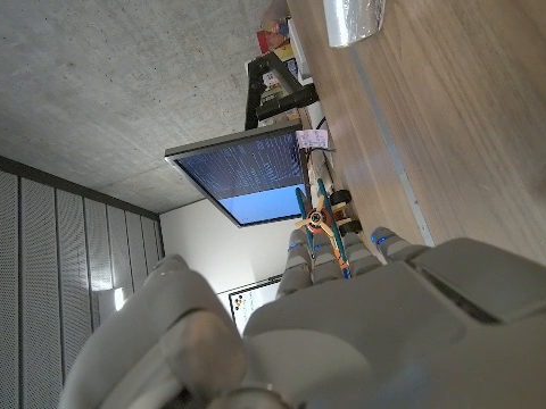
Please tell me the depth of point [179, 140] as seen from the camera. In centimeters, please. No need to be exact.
Point [179, 140] sits about 162 cm away.
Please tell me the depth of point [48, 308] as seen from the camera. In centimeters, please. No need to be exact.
Point [48, 308] sits about 133 cm away.
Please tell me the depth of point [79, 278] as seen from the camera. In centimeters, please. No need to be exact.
Point [79, 278] sits about 155 cm away.
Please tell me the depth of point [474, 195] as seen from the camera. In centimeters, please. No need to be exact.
Point [474, 195] sits about 17 cm away.
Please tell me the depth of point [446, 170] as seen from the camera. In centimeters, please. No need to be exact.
Point [446, 170] sits about 20 cm away.
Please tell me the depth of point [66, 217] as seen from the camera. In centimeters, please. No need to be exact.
Point [66, 217] sits about 158 cm away.
